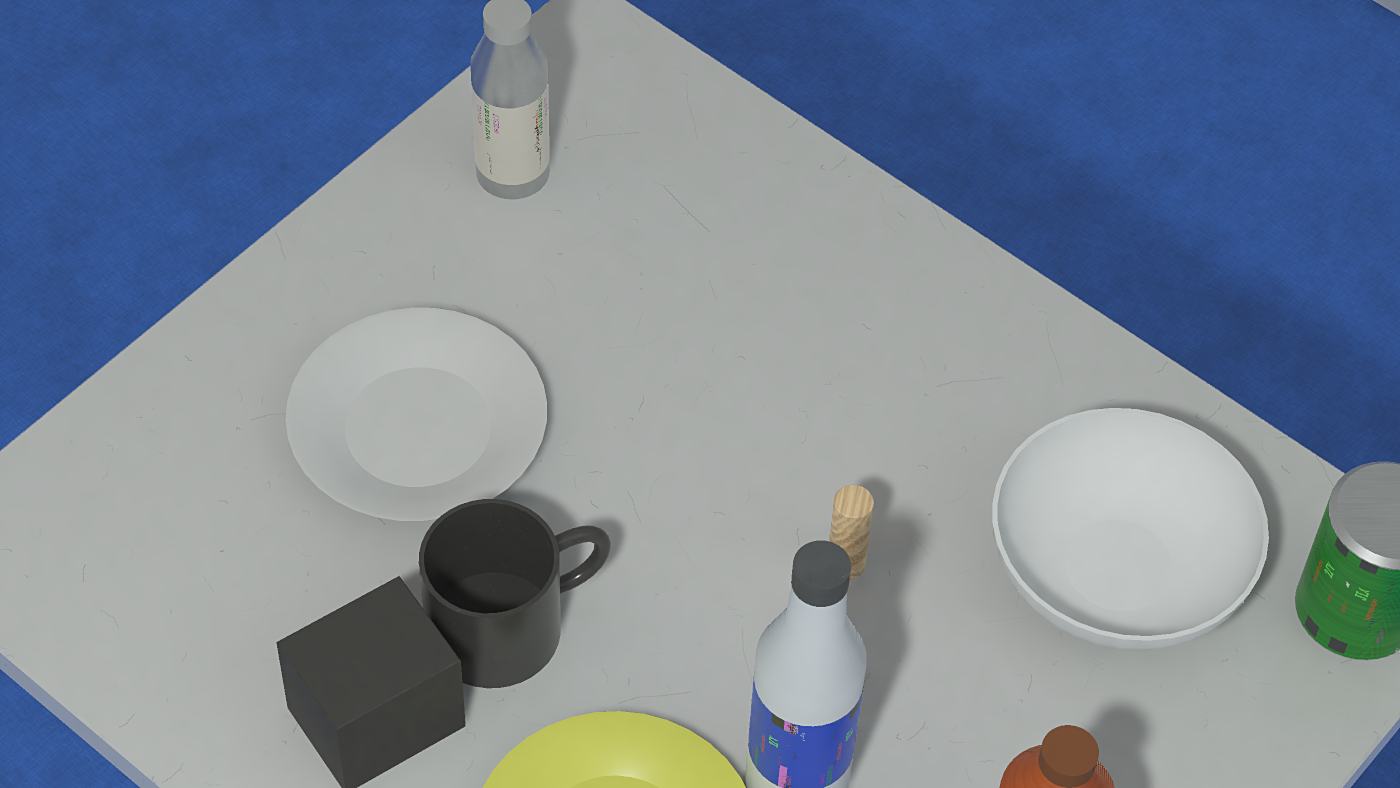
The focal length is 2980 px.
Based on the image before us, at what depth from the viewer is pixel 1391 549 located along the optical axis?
1693 millimetres

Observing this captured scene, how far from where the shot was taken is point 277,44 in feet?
10.087

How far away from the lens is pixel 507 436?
1.842m

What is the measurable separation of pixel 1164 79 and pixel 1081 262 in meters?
0.263

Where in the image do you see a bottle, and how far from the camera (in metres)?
(808, 680), 1.582 metres

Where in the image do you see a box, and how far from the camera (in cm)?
(372, 683), 166.2 cm

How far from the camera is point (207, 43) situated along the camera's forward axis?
10.081 ft

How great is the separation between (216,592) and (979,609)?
1.499ft

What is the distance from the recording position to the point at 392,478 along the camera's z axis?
182.9 centimetres

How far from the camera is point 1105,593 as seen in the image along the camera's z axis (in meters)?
1.796

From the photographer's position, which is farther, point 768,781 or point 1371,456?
point 1371,456

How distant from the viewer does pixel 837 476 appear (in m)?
1.844

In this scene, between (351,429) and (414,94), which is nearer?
(351,429)

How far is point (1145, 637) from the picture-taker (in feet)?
5.648

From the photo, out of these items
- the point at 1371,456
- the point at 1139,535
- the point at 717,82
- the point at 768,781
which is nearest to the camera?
the point at 768,781

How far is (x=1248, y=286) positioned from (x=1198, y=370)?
0.389ft

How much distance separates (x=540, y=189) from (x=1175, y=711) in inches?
21.48

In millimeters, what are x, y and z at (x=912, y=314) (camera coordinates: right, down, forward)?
(137, -51, 1918)

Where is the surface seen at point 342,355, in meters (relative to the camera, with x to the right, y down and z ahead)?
(-0.224, -0.024, 1.868)
